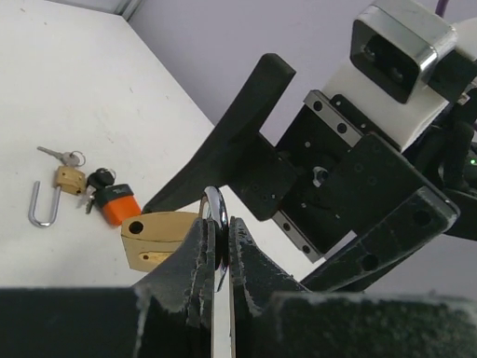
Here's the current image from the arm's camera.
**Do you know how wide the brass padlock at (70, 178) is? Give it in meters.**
0.031

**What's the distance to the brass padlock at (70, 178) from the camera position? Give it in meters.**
0.393

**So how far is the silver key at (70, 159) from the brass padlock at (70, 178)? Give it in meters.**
0.035

